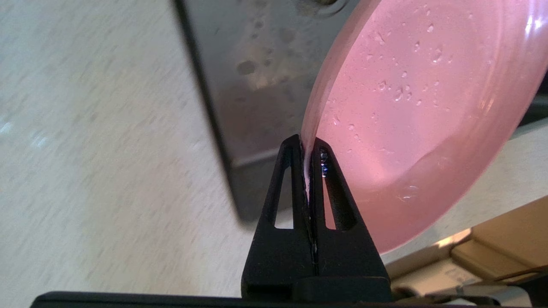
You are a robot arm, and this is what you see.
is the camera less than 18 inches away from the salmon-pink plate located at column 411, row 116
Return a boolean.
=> true
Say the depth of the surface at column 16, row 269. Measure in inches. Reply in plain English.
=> It's 9.4 inches away.
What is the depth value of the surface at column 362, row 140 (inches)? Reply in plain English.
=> That's 7.0 inches.
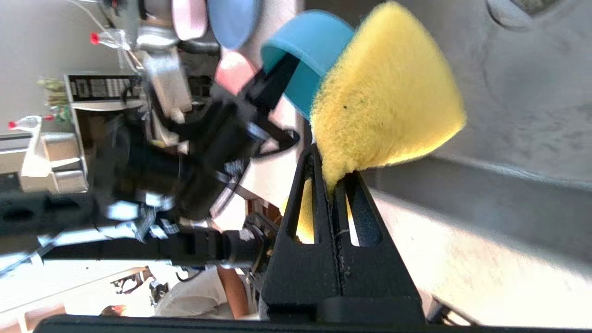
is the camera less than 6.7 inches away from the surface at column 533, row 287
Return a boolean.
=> false
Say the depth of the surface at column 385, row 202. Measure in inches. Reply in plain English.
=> It's 15.8 inches away.
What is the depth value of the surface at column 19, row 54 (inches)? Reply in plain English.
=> That's 50.6 inches.
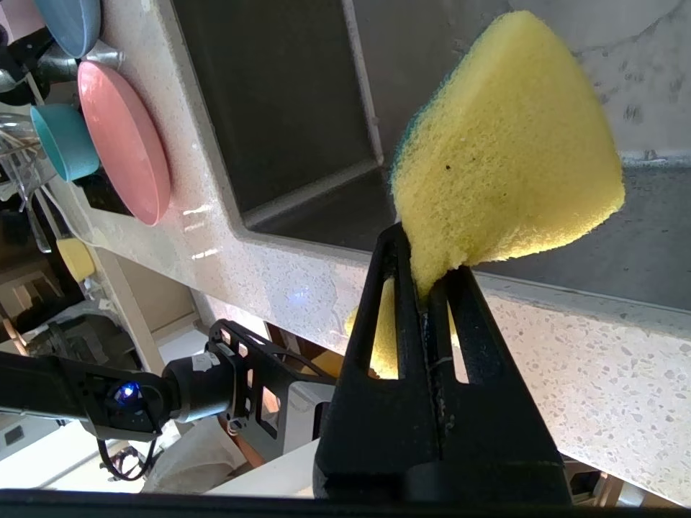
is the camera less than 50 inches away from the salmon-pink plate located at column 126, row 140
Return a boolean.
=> true
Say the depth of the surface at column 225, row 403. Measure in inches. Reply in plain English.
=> It's 26.1 inches away.
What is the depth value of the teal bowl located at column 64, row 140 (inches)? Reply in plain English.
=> That's 27.4 inches.
